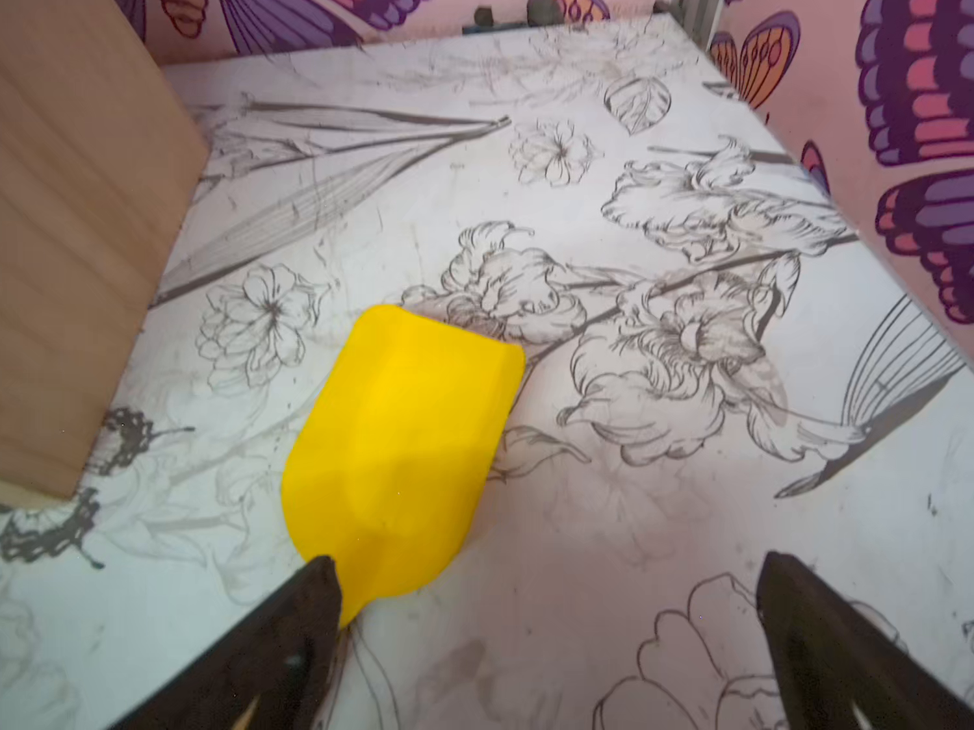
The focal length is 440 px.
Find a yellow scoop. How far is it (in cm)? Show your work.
Pixel: (392, 455)
Edges: (298, 440), (476, 502)
Size in pixels = sqrt((476 - 298)^2 + (502 - 440)^2) = 188 px
Real size ≈ 6.5 cm
Distance from the camera = focal length * real size / size in pixels = 440 * 6.5 / 188 = 15.2 cm
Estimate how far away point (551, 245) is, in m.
0.22
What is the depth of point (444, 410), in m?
0.16
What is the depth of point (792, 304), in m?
0.20
